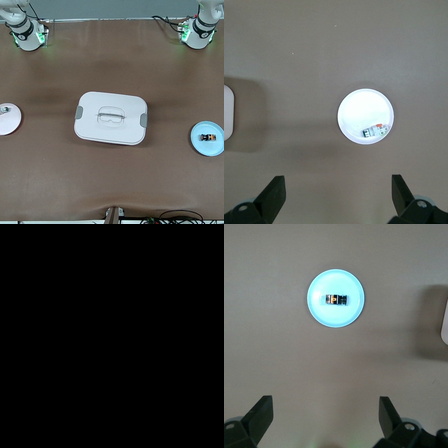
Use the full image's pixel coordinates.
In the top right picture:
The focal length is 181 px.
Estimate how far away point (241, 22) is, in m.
0.59
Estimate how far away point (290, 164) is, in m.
0.64
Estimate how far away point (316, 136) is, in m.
0.63
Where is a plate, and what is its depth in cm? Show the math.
Position in the image: (361, 107)
Endpoints: (337, 116), (394, 116)
Span in pixels = 394 - 337 = 57 px
Real span ≈ 18.8 cm
Distance from the camera = focal length · real span / span in pixels = 181 · 18.8 / 57 = 59.7 cm
